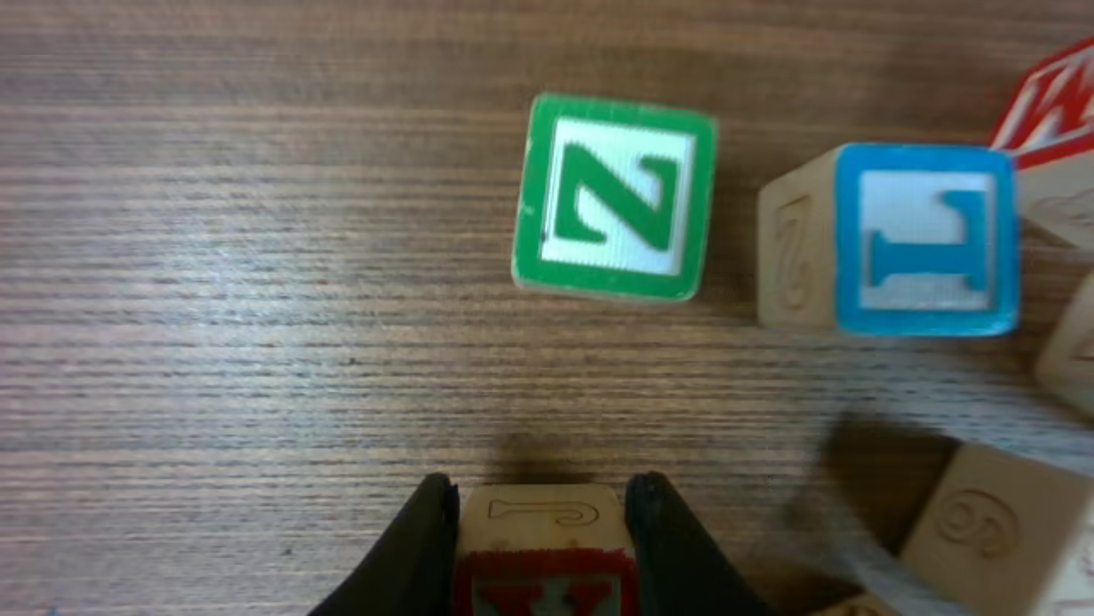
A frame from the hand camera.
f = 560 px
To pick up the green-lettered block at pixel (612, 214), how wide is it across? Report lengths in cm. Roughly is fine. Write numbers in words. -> Three centimetres.
